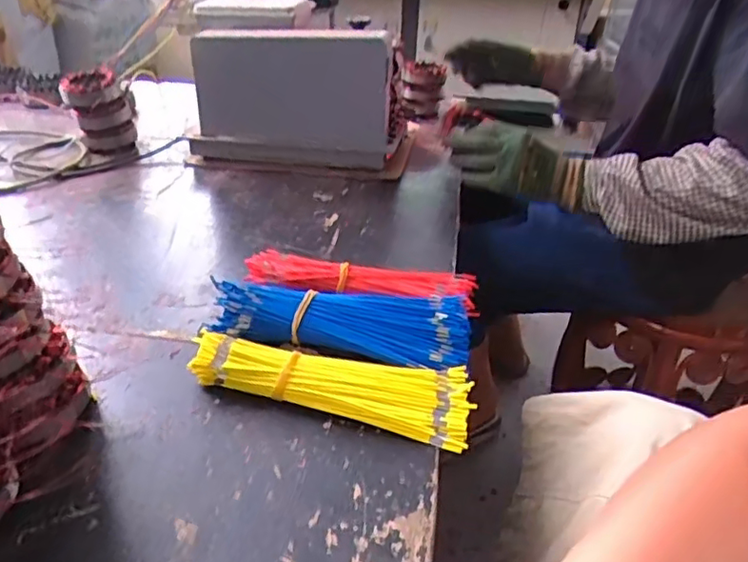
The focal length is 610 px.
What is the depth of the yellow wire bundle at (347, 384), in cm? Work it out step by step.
Opposite edges: (196, 339), (468, 413)
Real size: about 24.2 cm
Size in pixels = sqrt((468 - 196)^2 + (413 - 339)^2) = 282 px
Depth = focal length * real size / size in pixels = 610 * 24.2 / 282 = 52.3 cm
